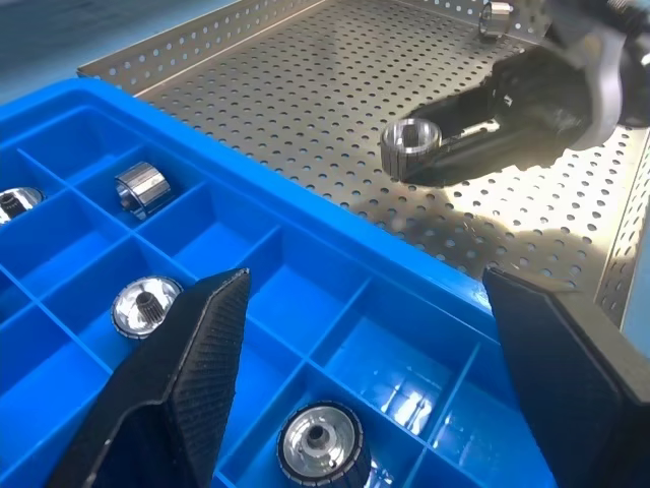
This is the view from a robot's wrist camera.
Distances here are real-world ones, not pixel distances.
Q1. distance from the spot at (371,441) to the spot at (507,206)?
A1. Roughly 19.3 cm in a straight line.

Q2. distance from the spot at (314,230) to the spot at (313,412)?
A2. Roughly 8.3 cm in a straight line.

Q3. distance from the spot at (419,302) to the spot at (607,325)?
A3. Roughly 11.1 cm in a straight line.

